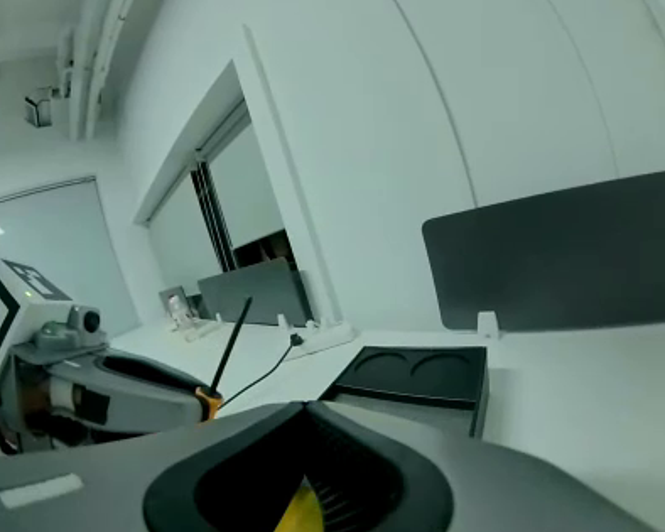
> From the camera, how far is the spot at (448, 171)?
532 mm
> depth of the spot at (151, 345)
1214 mm
> What's the distance to the spot at (478, 169) from the camera position?
497 mm
> what depth is the container at (412, 375) at
325 mm
> From the camera, how far is the spot at (169, 328)?
1511 mm
> Could you estimate how far the spot at (502, 352) is from the camera?
411 mm
> Compute the depth of the spot at (117, 100) in camera coordinates.
1818 mm
